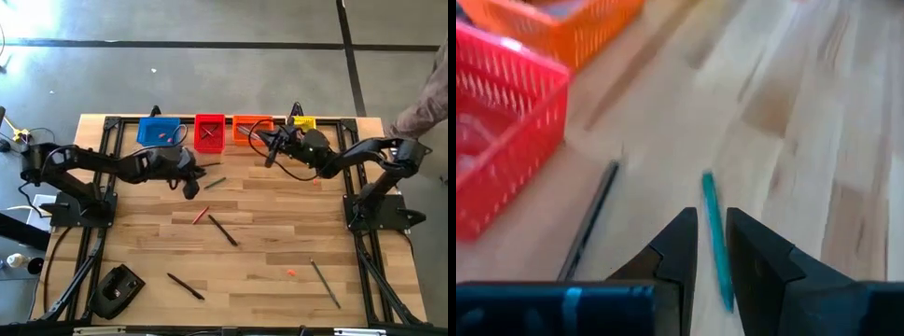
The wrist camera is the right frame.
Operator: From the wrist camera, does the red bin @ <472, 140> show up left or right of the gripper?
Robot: Left
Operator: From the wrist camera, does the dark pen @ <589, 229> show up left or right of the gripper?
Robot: Left
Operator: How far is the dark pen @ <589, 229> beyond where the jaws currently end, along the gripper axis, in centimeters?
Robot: 6.0 cm
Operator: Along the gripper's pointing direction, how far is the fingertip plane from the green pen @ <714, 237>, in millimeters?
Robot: 64 mm
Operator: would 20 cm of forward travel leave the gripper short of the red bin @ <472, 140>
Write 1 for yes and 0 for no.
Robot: 0
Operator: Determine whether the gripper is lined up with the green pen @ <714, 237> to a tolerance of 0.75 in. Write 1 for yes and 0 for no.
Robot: 0
